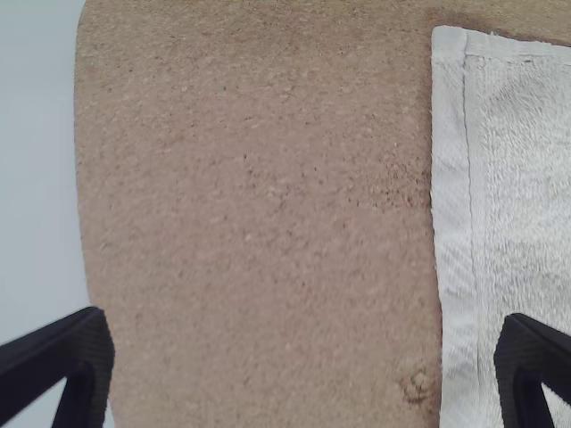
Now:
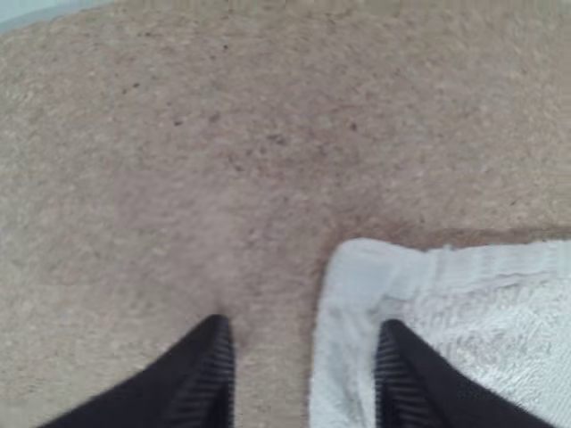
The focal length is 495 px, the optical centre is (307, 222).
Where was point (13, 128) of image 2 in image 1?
out of view
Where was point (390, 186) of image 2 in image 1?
out of view
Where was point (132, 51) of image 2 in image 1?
out of view
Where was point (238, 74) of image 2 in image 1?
out of view
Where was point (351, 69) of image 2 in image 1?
out of view
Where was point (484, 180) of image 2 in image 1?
out of view
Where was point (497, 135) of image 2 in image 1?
out of view
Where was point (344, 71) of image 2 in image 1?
out of view
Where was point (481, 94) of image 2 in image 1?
out of view
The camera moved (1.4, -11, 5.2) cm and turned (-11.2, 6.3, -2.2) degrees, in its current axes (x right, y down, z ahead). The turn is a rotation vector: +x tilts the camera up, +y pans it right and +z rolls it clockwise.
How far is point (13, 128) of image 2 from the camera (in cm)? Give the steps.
Same point in image 1: out of view, so can't triangulate
Estimated depth ≈ 8.7 cm
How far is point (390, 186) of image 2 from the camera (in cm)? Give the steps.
Same point in image 1: out of view, so can't triangulate
Estimated depth ≈ 9.8 cm
